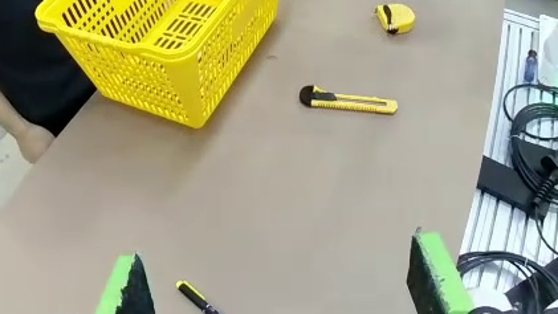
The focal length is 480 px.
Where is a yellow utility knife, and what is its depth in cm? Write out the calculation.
Pixel: (312, 96)
Edges: (299, 94), (396, 112)
Size in pixels = √((396 − 299)² + (112 − 94)²) = 99 px
Physical size ≈ 14.4 cm
Depth = focal length × physical size / size in pixels = 480 × 14.4 / 99 = 69.8 cm
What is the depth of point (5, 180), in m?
1.725
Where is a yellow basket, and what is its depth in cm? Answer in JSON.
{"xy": [162, 19], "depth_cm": 84.3}
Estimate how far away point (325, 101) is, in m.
0.692
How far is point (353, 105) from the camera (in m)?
0.684
